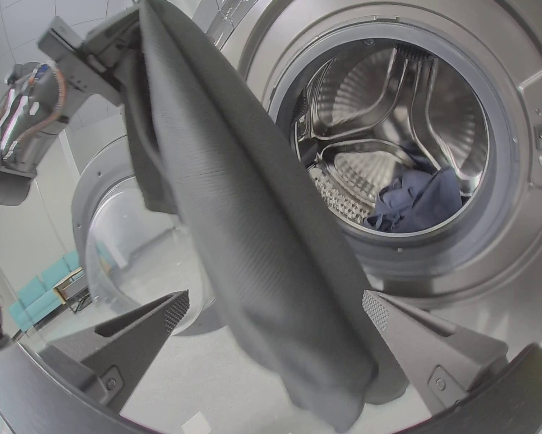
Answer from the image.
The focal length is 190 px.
> Using depth, how far is the spot at (385, 116) from the spot at (436, 111)? [inches] No need to be exact. Just the number.
5
> What's the depth to the spot at (411, 161)? [inches] No need to be exact. Just the number.
15
> What is the distance between the camera and the spot at (436, 111)? [inches] No need to be exact. Just the number.
11
> Give me the range from the camera to the spot at (440, 179). [inches] No need to be exact. Just the number.
10
> Which is the more distant of the spot at (385, 116) and the spot at (231, 56)?
spot at (385, 116)
> Which is at a greater distance from the camera, the spot at (411, 128) or the spot at (236, 59)?
spot at (411, 128)
